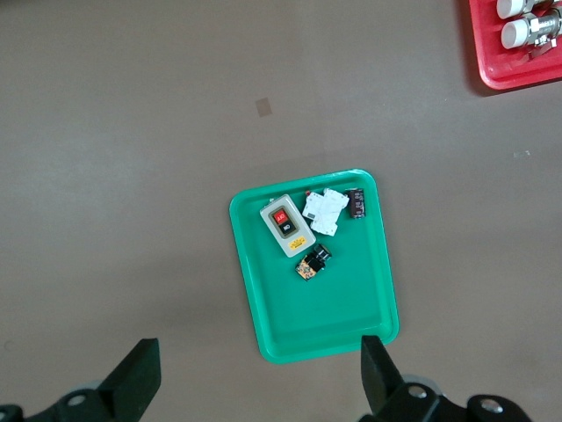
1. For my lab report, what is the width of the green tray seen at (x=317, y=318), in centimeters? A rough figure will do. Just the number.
26
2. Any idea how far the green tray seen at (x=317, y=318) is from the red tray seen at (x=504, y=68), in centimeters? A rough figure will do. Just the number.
56
